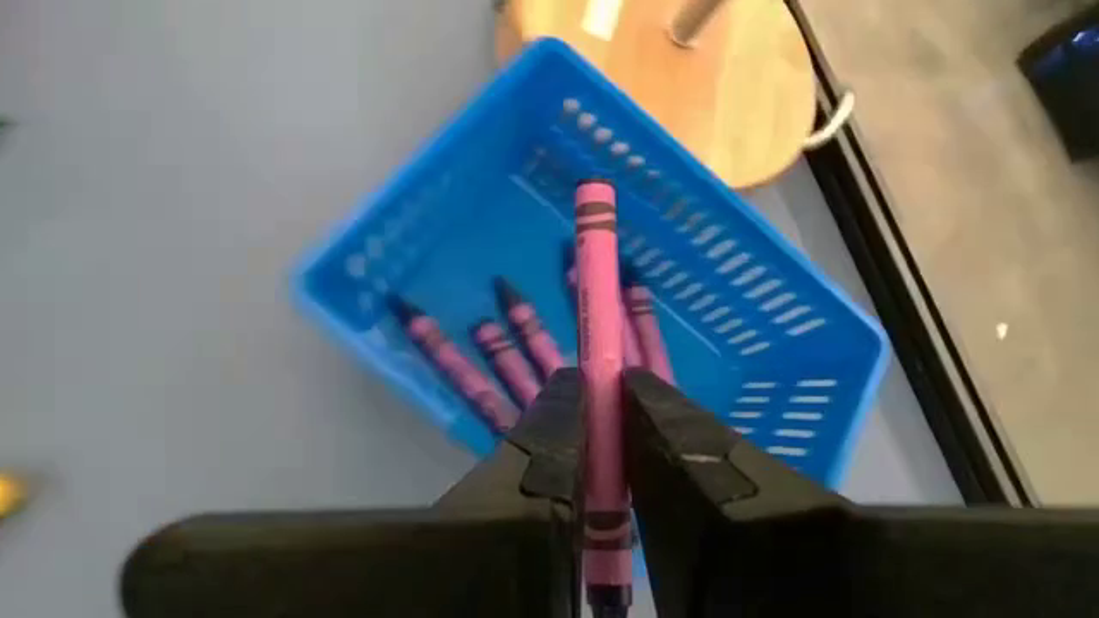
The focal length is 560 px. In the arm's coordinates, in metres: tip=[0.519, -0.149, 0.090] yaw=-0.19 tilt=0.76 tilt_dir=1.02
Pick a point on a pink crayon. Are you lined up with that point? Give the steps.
Pink crayon: pixel (591, 294)
Going straight down, the gripper lands at: (495, 446)
Gap right in the picture: about -0.005 m, after correcting for the viewing angle (in raw pixels, the point is right of the landing spot)
Gap up in the picture: about 0.019 m
Picture right, in the arm's axes = (cos(yaw), sin(yaw)) = (cos(-0.19), sin(-0.19)) = (0.982, -0.189)
Picture up, in the arm's axes = (-sin(yaw), cos(yaw)) = (0.189, 0.982)
Move = gap right * picture right + gap up * picture up = -0.005 * (0.982, -0.189) + 0.019 * (0.189, 0.982) = (-0.001, 0.020) m
Target = tip + move = (0.519, -0.149) + (-0.001, 0.020) = (0.518, -0.129) m
Length of the move = sqrt((-0.001)^2 + 0.020^2) = 0.02002 m
Lined up (within 0.02 m)? 0.02002 >= 0.02, so no
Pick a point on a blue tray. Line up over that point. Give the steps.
Blue tray: pixel (430, 273)
Going straight down, the gripper lands at: (495, 446)
Gap right in the picture: about -0.026 m
Gap up in the picture: about 0.057 m
Picture right, in the arm's axes = (cos(yaw), sin(yaw)) = (cos(-0.19), sin(-0.19)) = (0.982, -0.189)
Picture up, in the arm's axes = (-sin(yaw), cos(yaw)) = (0.189, 0.982)
Move = gap right * picture right + gap up * picture up = -0.026 * (0.982, -0.189) + 0.057 * (0.189, 0.982) = (-0.015, 0.061) m
Target = tip + move = (0.519, -0.149) + (-0.015, 0.061) = (0.504, -0.088) m
Length of the move = sqrt((-0.015)^2 + 0.061^2) = 0.063 m
Lined up before moving (within 0.02 m)? 0.063 >= 0.02, so no
